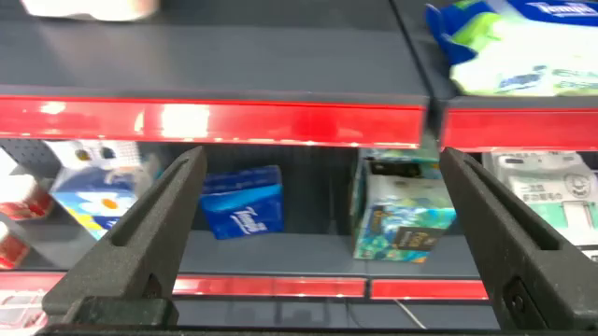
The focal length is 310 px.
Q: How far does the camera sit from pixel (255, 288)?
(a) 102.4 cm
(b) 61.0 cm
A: (b) 61.0 cm
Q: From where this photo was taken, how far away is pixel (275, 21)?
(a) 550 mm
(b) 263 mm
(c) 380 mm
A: (c) 380 mm
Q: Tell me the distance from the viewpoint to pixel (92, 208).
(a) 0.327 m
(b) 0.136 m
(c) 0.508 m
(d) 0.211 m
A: (c) 0.508 m
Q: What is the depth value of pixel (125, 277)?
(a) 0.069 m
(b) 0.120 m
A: (a) 0.069 m
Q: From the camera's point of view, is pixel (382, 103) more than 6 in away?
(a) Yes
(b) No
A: (a) Yes
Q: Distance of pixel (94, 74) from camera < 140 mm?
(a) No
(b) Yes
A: (a) No
